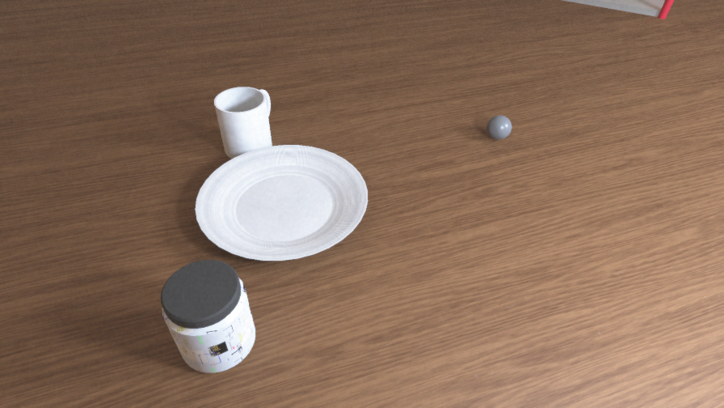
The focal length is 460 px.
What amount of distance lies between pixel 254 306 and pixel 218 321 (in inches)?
4.62

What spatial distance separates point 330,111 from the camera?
34.53 inches

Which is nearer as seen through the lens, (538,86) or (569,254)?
(569,254)

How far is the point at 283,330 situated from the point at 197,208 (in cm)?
22.5

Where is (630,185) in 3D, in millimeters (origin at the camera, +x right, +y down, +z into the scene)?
(430, -29, 737)

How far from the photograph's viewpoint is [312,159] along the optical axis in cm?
74.1

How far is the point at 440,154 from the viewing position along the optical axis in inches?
30.95

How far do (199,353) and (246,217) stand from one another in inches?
9.40

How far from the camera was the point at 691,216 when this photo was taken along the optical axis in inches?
27.08

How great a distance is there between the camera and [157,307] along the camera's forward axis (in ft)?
1.810

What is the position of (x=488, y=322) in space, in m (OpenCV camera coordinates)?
(0.150, 0.141, 0.547)

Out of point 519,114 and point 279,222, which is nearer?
point 279,222

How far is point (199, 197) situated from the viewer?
0.657m

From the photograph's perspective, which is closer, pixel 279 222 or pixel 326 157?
pixel 279 222

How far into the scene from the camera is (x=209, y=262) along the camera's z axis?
1.561 ft

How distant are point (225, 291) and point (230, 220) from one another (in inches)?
8.50

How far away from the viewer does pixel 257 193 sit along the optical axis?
698mm

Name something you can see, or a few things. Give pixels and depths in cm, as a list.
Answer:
- ball (498,127): 79.1 cm
- jar (208,315): 43.0 cm
- plate (281,202): 68.3 cm
- mug (243,125): 71.3 cm
